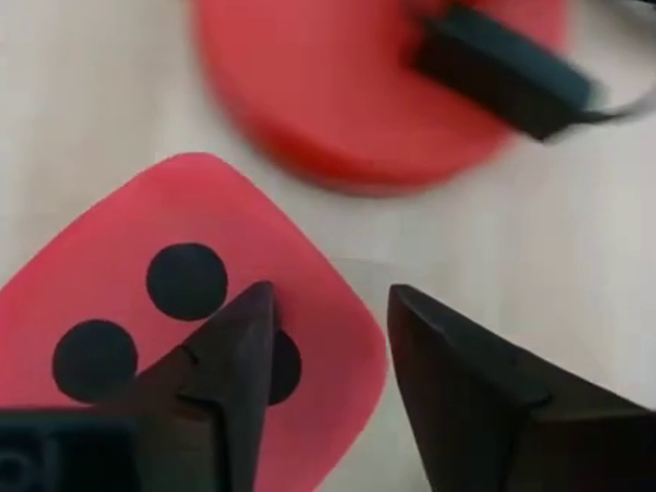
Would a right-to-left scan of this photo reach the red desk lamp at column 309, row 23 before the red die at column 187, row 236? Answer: yes
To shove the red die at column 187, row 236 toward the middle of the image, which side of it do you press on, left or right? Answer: left
